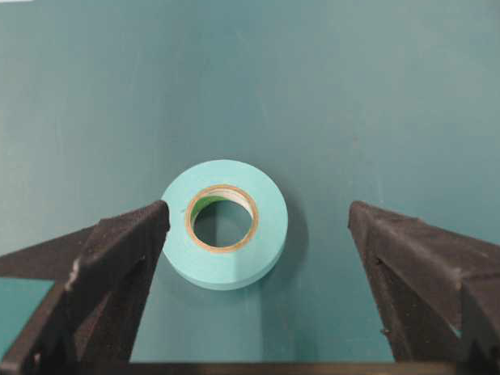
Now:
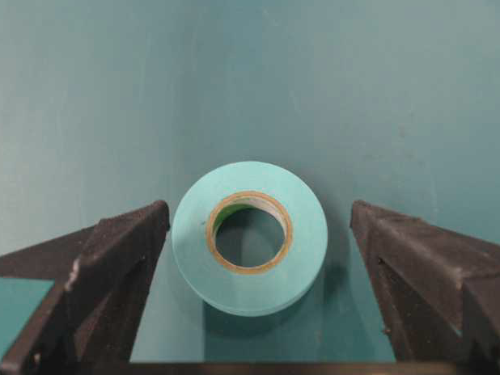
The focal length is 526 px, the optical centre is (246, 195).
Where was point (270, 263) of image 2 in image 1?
[239, 243]
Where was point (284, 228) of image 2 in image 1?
[251, 215]
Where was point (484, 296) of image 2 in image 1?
on the gripper
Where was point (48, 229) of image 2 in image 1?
[48, 217]
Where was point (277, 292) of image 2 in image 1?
[245, 268]
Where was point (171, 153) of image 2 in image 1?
[155, 152]
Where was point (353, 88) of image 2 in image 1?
[313, 99]
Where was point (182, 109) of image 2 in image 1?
[165, 115]
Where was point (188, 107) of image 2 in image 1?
[170, 114]
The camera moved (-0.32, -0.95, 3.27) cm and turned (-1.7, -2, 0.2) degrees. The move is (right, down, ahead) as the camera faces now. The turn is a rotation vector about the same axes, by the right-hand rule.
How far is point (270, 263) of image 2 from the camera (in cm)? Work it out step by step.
In image 1: (239, 243)
Lens distortion: small
Without the rotation = (239, 243) rotated by (1.7, 2, -0.2) degrees = (257, 227)
Shift in y = 227 - 263 = -36 px
Pixels from centre = 227 - 195 = 32 px
Depth = (focal length * move down - pixels from centre * move ahead) / shift = (526 * (-0.95) - 32 * 3.27) / (-36) = (-499.7 - 104.64) / (-36) = -604.34 / (-36) = 16.8 cm
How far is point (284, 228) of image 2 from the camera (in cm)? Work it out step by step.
In image 1: (251, 215)
Lens distortion: small
Without the rotation = (251, 215) rotated by (1.7, 2, -0.2) degrees = (269, 199)
Shift in y = 199 - 228 = -29 px
Pixels from centre = 199 - 195 = 4 px
Depth = (focal length * move down - pixels from centre * move ahead) / shift = (526 * (-0.95) - 4 * 3.27) / (-29) = (-499.7 - 13.08) / (-29) = -512.78 / (-29) = 17.7 cm
